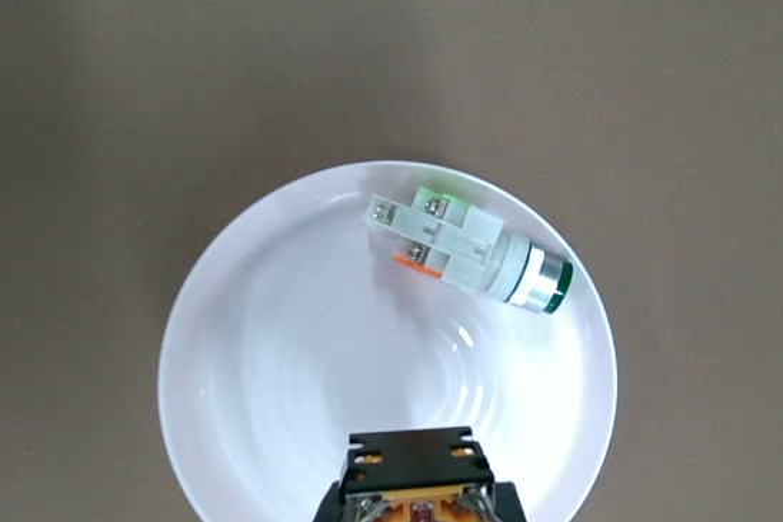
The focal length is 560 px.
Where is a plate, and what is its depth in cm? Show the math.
Position in the image: (303, 342)
Opposite edges: (159, 373), (610, 336)
Size in pixels = √((610 - 159)² + (373 - 336)²) = 453 px
True size ≈ 18.1 cm
Distance = focal length × true size / size in pixels = 560 × 18.1 / 453 = 22.4 cm
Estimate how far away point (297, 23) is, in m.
0.225
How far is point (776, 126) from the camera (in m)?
0.248
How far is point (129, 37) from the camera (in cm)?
22.0
